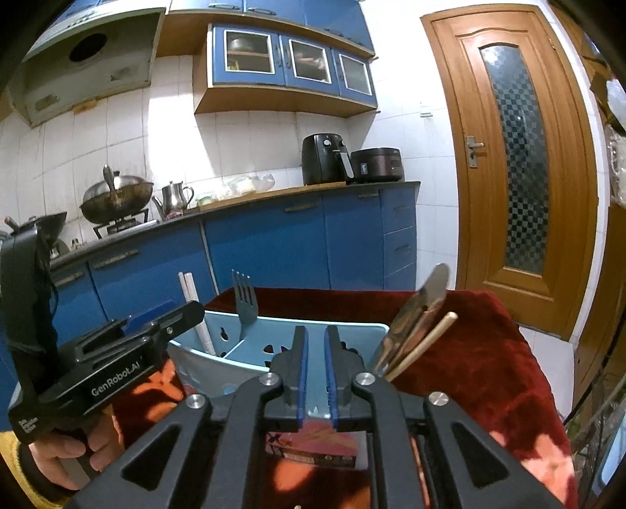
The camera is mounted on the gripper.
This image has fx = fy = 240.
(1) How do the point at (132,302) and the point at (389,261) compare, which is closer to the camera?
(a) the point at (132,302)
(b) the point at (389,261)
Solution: a
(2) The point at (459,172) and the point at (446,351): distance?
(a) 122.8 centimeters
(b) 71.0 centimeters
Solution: a
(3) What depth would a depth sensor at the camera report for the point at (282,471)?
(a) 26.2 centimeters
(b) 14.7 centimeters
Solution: b
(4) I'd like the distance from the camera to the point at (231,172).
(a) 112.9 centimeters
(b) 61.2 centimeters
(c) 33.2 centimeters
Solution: a
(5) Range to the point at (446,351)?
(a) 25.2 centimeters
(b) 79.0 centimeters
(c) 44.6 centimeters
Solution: a
